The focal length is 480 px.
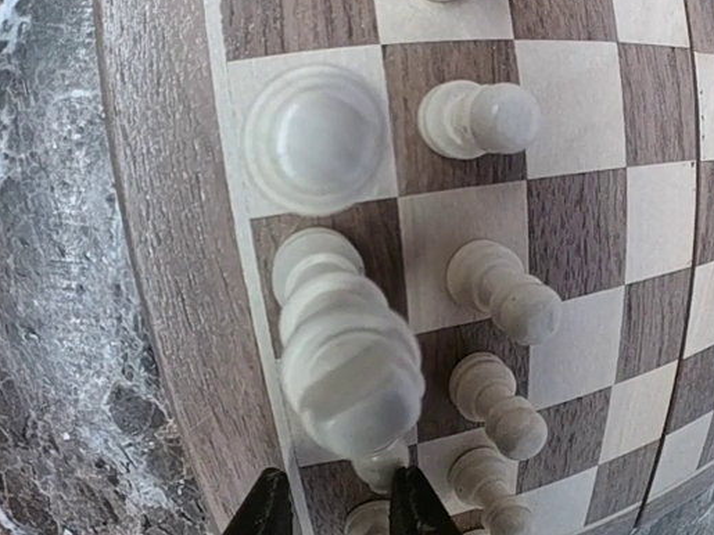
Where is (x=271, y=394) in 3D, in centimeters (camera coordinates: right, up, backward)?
(-1.9, -2.8, -10.1)

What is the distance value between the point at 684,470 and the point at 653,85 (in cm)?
14.4

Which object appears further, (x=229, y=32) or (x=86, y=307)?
(x=86, y=307)

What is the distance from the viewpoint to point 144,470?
5.07 inches

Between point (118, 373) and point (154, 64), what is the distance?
0.276 feet

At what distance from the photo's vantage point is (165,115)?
82 mm

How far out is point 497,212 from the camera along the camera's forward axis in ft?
0.325

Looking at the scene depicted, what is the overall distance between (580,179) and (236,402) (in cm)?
9.3

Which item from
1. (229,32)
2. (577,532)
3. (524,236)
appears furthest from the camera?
(577,532)

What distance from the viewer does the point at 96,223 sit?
4.22 inches

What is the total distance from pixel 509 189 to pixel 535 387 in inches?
2.05

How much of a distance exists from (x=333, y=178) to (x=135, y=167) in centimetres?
3.9

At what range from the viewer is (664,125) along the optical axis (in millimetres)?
102

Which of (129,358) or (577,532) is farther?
(577,532)

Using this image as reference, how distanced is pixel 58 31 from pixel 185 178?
0.058 meters

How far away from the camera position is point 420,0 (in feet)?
0.275

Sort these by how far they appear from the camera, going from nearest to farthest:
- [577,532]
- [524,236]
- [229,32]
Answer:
[229,32], [524,236], [577,532]

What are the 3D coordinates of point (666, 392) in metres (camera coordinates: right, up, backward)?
(0.099, -0.041, -0.128)

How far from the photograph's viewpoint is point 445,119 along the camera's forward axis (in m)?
0.082

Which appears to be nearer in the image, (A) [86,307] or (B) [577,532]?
(A) [86,307]

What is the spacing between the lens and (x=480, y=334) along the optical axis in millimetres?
107

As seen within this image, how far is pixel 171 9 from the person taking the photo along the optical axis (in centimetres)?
7.6

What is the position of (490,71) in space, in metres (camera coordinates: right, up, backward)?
(0.028, 0.040, -0.090)
